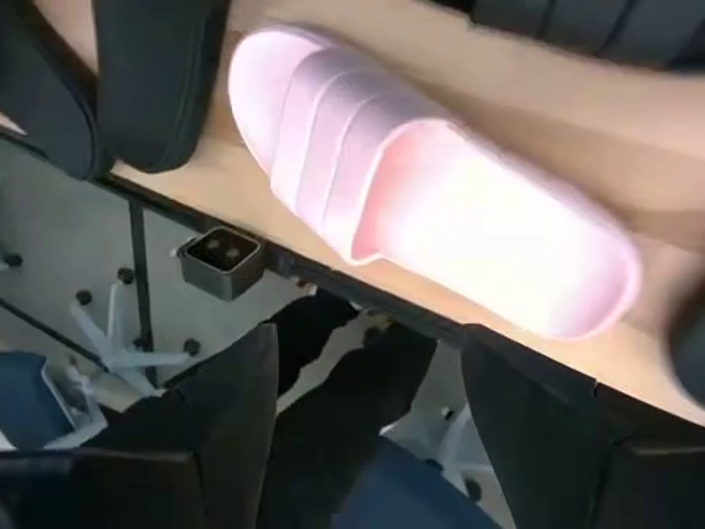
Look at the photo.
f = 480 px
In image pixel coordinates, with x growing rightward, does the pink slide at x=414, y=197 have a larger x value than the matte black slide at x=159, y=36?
yes
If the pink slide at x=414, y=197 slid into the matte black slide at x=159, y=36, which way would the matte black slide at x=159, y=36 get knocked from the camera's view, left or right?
left
